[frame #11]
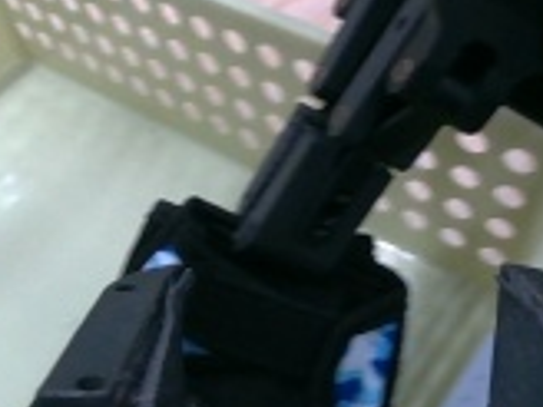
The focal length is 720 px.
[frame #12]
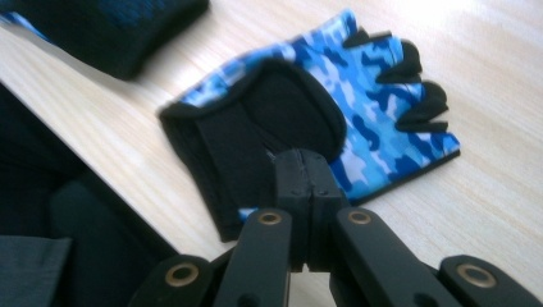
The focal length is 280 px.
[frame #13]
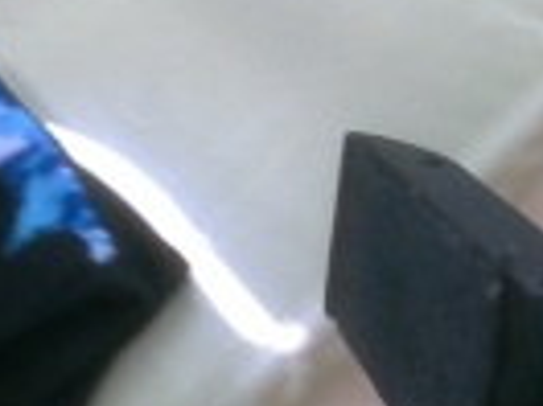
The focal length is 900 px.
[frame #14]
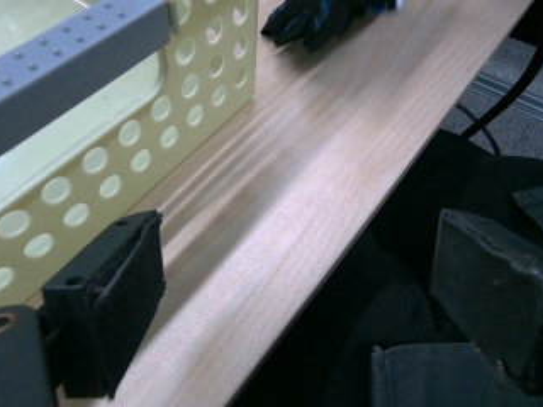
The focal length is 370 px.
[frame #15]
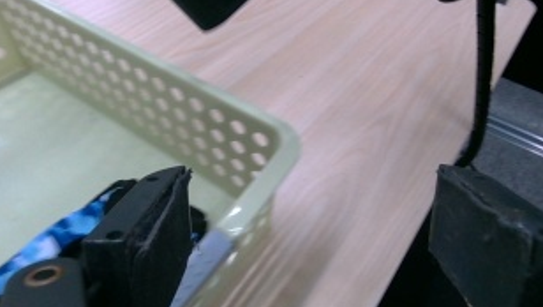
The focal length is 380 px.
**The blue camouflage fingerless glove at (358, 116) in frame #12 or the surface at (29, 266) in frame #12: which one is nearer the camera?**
the blue camouflage fingerless glove at (358, 116) in frame #12

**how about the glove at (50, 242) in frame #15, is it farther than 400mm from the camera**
no

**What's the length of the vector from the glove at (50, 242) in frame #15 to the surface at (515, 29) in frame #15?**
around 500mm

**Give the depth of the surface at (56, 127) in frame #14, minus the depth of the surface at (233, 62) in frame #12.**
31mm

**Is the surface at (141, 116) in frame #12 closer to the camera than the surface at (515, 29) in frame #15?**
yes

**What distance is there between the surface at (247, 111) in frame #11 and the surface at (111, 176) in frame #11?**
around 74mm

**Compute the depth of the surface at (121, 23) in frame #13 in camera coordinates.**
around 293mm

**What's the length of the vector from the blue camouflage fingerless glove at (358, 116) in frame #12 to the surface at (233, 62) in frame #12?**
around 69mm

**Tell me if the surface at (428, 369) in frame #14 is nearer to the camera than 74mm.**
no

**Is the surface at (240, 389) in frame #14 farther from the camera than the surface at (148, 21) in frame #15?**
no

